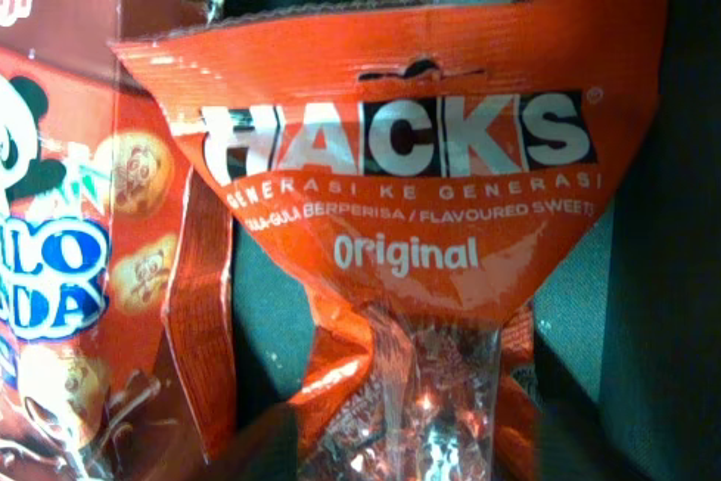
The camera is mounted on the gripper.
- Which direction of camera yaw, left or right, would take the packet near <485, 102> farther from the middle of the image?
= left
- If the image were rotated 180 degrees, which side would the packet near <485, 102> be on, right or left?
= left
